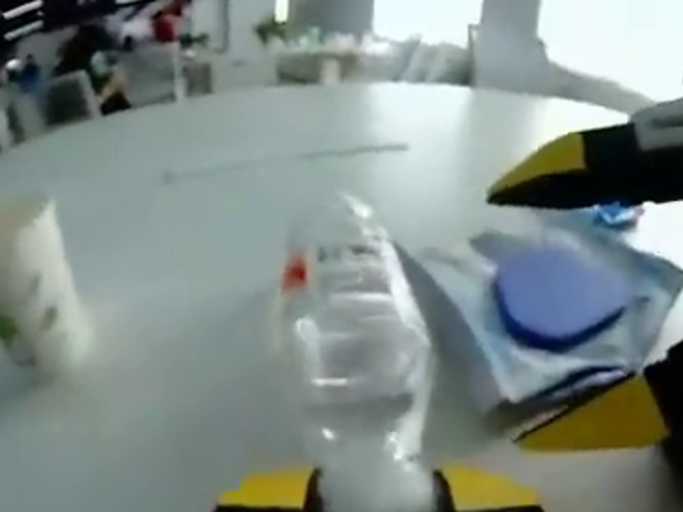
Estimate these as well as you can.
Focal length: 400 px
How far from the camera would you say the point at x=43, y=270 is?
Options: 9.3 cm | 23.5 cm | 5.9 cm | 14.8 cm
14.8 cm
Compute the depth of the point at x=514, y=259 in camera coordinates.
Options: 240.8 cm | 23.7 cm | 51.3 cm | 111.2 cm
23.7 cm
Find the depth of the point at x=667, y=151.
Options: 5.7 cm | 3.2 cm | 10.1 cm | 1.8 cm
10.1 cm
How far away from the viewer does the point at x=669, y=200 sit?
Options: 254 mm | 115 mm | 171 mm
115 mm
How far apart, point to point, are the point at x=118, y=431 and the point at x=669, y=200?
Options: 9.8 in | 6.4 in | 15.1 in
9.8 in
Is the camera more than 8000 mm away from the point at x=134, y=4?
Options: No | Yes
No
